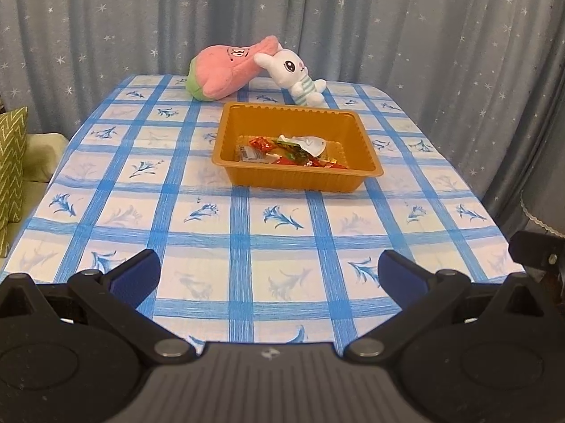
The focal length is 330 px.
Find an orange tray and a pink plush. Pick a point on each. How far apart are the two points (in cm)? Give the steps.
Orange tray: pixel (245, 121), depth ≈ 66.2 cm
Pink plush: pixel (220, 69), depth ≈ 74.4 cm
Difference across the image ≈ 15.3 cm
Depth difference = 74.4 - 66.2 = 8.2 cm
Distance = √(difference across the image² + depth difference²) = √(15.3² + 8.2²) = 17.4 cm
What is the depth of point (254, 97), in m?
0.854
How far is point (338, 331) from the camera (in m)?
0.345
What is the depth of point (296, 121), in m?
0.665
